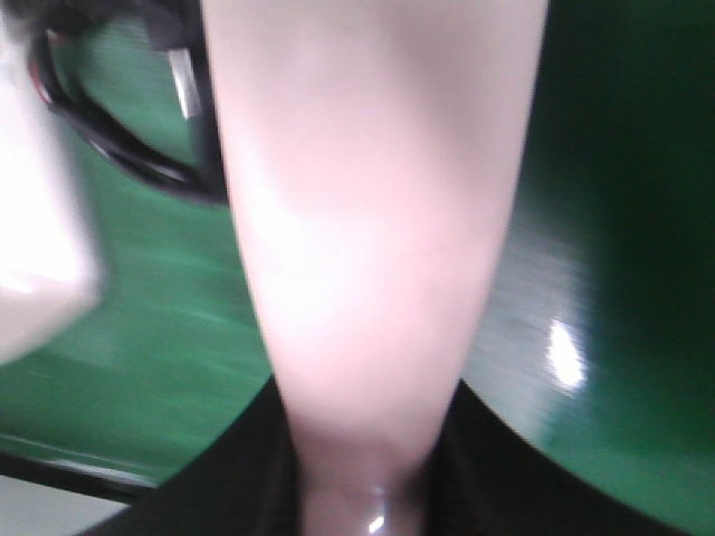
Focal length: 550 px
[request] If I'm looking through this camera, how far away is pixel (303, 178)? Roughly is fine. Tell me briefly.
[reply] The camera is 8 centimeters from pixel (303, 178).
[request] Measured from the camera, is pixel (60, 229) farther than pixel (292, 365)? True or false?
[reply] true
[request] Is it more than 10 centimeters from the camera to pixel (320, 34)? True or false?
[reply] false
